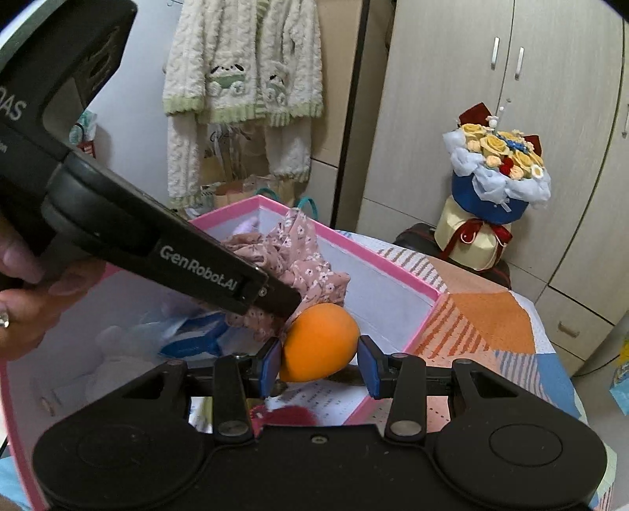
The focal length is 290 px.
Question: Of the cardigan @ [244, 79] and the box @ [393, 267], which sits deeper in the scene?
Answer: cardigan

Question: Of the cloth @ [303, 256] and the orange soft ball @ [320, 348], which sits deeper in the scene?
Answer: cloth

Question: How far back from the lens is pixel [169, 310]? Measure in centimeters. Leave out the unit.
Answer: 25.2

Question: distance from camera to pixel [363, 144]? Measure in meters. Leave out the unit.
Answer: 1.096

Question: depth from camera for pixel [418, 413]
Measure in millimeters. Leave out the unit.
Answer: 62

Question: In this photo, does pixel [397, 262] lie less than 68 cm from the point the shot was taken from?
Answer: Yes

